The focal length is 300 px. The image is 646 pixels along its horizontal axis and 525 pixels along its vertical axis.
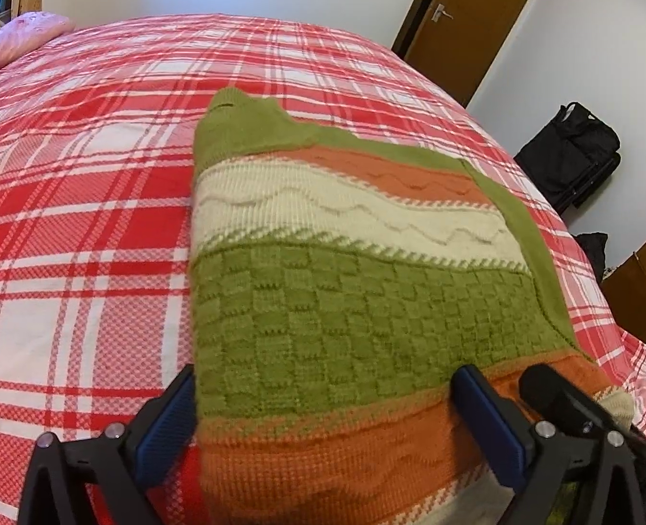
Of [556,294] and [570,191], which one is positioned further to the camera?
[570,191]

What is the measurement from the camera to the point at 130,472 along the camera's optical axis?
4.7cm

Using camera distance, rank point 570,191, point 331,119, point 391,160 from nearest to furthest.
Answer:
point 391,160
point 331,119
point 570,191

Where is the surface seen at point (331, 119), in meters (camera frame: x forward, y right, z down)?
(0.259, 0.007, -0.137)

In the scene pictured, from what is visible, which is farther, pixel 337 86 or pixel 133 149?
pixel 337 86

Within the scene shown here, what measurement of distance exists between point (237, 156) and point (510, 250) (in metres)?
0.14

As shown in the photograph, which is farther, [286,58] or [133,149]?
[286,58]

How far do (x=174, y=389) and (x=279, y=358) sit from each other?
0.04 metres

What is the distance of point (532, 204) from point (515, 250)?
0.24m

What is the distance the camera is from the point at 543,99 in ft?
4.72

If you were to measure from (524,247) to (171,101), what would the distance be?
0.995 ft

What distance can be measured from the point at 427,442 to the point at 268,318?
62mm

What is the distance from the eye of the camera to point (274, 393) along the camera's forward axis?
6.3 cm

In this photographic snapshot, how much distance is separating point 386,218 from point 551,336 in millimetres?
111

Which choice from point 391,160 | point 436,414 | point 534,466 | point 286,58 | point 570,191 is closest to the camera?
point 534,466

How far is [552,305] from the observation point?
0.13 metres

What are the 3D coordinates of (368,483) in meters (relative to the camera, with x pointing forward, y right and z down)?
(0.056, 0.011, 0.054)

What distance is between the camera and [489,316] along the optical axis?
107 millimetres

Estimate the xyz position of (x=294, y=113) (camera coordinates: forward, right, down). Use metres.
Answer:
(0.249, -0.026, -0.139)

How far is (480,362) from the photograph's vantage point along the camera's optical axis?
9.9 cm

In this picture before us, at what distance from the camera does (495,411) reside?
0.223 ft

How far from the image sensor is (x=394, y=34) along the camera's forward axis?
162.3 cm

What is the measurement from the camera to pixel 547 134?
134.3 cm
